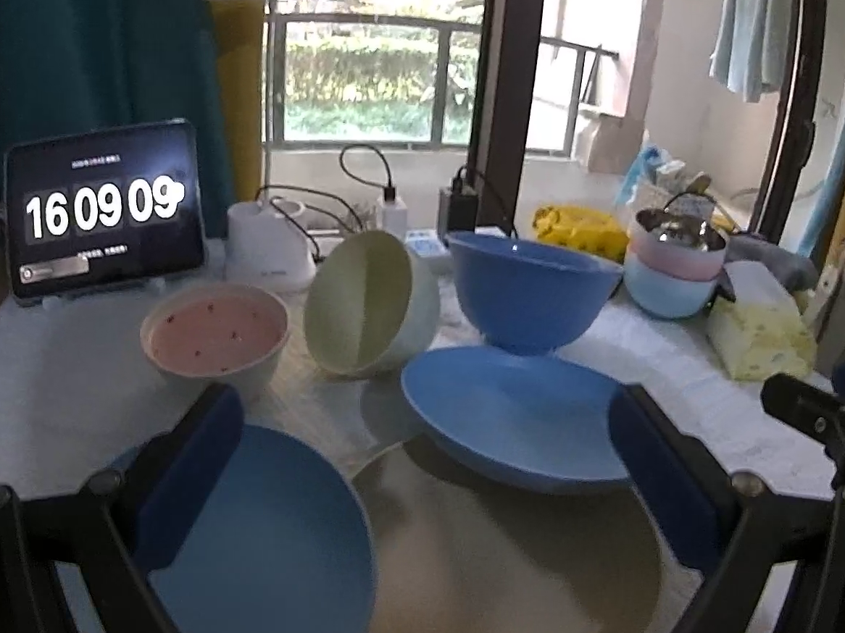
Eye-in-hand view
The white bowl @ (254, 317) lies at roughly 36 cm from the camera.
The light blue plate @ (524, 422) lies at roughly 33 cm from the camera.
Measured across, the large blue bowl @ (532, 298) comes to 13 cm.
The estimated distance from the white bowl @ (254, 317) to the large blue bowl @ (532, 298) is 23 cm.
